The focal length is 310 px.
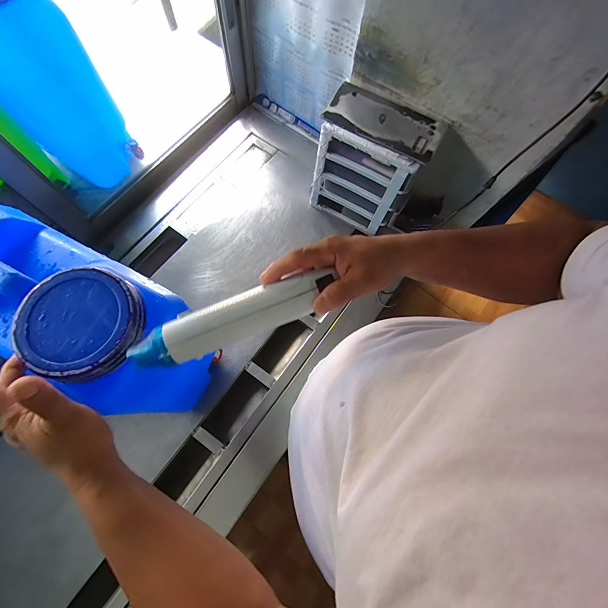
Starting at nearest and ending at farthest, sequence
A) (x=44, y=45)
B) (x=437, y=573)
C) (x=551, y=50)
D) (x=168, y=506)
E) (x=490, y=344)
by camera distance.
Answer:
1. (x=437, y=573)
2. (x=490, y=344)
3. (x=168, y=506)
4. (x=551, y=50)
5. (x=44, y=45)

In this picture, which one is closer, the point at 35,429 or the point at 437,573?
the point at 437,573

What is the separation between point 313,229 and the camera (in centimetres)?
82.9

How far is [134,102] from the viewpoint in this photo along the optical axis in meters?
1.217

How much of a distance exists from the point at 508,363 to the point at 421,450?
0.086 m

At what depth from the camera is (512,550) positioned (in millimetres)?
148

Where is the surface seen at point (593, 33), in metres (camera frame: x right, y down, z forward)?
(0.388, -0.363, 0.419)

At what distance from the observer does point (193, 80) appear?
1.169m

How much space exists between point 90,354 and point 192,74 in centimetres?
124.7

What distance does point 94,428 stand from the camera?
0.284 m

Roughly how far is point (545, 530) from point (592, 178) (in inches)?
59.63

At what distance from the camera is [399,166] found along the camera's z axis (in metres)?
0.610

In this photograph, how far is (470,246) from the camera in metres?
0.327

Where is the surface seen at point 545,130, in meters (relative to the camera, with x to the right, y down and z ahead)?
(0.428, -0.308, 0.553)

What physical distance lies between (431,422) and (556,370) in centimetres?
8.5

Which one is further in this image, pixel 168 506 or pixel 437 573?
pixel 168 506

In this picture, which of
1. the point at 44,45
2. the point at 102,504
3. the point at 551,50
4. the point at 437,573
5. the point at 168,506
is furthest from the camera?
the point at 44,45

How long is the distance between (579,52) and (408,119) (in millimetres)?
264

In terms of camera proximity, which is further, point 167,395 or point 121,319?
point 167,395

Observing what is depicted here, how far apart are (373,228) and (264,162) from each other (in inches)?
14.56

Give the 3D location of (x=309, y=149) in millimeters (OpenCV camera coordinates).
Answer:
(17, -446, 899)

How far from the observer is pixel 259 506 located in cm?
114.4

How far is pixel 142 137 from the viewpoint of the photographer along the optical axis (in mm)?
1310
